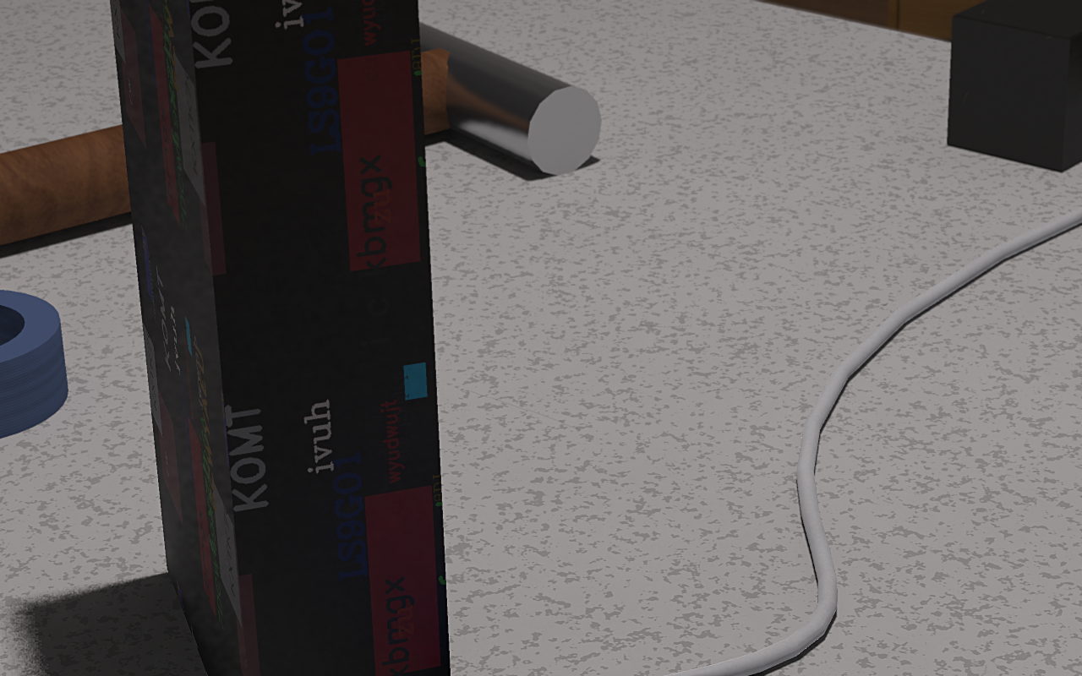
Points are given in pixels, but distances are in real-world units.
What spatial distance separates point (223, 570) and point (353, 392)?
0.155 feet

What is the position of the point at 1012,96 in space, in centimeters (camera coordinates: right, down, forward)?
(13.7, -7.0, 73.0)

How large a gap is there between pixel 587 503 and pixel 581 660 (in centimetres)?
6.5

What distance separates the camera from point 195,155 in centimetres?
40.1

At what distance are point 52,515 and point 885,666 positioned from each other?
0.617 ft

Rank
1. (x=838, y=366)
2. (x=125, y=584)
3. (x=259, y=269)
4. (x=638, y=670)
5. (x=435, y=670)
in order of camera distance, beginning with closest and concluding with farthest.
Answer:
(x=259, y=269)
(x=435, y=670)
(x=638, y=670)
(x=125, y=584)
(x=838, y=366)

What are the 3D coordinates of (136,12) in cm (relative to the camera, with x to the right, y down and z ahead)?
(-7.2, -5.8, 44.3)

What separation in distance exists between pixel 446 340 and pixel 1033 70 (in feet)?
0.670

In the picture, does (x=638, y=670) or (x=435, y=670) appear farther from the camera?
(x=638, y=670)

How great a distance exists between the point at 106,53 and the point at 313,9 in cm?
48.0

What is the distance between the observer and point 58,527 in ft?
1.795

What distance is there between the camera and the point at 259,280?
40.6 centimetres

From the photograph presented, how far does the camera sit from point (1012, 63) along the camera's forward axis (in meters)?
0.726

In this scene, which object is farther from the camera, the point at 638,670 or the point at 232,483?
the point at 638,670

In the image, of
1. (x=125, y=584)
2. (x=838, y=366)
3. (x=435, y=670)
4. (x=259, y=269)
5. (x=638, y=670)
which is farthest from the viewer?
(x=838, y=366)

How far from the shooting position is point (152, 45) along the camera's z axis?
43.0 centimetres

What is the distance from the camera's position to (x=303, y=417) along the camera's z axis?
418 millimetres

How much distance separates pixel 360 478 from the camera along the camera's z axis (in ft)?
1.399

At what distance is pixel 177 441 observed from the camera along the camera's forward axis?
18.87 inches

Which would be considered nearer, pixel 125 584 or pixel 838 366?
pixel 125 584

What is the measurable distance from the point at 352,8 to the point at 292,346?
0.058m

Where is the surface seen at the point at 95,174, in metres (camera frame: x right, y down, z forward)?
(-0.124, -0.045, 0.696)

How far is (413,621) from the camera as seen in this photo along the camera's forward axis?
44.1 cm
